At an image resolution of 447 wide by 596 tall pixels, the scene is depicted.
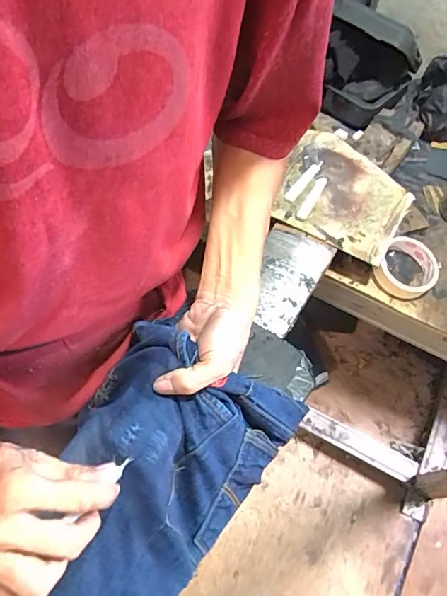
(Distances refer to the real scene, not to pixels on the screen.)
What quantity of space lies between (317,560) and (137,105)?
130.4 centimetres

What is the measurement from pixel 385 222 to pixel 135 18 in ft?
1.631

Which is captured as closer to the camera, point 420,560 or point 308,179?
point 308,179

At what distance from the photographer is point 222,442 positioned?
0.389 m

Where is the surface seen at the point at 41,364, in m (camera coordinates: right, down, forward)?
(-0.169, 0.062, 0.399)

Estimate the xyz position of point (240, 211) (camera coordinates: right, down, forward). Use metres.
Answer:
(0.017, -0.086, 0.428)

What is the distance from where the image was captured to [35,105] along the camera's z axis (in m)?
0.220

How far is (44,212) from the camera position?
266 millimetres

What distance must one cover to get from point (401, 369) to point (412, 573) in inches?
22.35

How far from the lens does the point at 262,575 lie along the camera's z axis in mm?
1183

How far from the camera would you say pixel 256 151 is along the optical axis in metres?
0.426

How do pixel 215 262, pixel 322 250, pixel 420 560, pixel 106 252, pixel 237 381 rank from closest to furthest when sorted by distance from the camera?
1. pixel 106 252
2. pixel 237 381
3. pixel 215 262
4. pixel 322 250
5. pixel 420 560

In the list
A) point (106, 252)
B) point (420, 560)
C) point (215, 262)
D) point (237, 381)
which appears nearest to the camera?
point (106, 252)

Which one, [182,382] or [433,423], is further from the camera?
[433,423]

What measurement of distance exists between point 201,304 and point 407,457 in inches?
44.28

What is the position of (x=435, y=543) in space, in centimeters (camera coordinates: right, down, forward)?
(59.6, 69.1, 120.6)

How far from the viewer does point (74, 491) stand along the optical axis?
30.0cm

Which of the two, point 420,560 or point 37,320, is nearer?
point 37,320

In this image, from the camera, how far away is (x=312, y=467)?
51.25 inches

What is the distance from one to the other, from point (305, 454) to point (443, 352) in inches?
30.79

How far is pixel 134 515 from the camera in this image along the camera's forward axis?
14.65 inches

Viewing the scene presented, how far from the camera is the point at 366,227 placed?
2.022 ft

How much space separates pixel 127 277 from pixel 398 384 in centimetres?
122.5
